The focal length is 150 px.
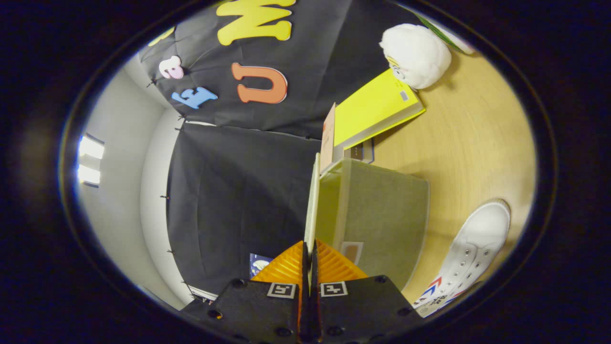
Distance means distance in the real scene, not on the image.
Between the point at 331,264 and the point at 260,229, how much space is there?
1065 mm

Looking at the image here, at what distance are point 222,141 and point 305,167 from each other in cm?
65.7

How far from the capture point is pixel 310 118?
81.9cm

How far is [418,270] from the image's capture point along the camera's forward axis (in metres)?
0.156

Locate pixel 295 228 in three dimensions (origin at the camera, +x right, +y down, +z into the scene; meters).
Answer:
(-0.106, 0.428, 1.039)

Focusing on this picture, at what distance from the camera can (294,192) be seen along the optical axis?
102.6cm

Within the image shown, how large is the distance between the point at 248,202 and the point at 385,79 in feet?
3.544

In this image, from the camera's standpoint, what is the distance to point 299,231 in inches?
41.01

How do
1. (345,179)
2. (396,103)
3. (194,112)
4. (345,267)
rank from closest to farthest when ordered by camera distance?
(345,267) < (345,179) < (396,103) < (194,112)

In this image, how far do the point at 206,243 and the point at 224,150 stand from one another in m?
0.890

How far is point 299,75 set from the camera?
50.0 cm

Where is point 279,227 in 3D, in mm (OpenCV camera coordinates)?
(-219, 421, 1030)

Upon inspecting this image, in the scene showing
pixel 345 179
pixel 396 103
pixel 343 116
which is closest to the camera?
pixel 345 179

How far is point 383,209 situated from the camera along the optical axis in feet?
0.524

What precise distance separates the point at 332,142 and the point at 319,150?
559 millimetres

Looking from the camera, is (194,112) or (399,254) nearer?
(399,254)

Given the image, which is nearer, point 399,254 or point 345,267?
point 345,267

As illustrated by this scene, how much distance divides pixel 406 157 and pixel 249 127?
102.8 cm

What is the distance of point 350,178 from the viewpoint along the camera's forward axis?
0.507 feet

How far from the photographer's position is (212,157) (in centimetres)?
97.0

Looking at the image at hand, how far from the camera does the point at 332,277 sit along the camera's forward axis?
0.076 metres

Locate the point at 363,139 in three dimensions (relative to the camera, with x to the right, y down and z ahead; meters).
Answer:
(0.138, -0.109, 0.367)
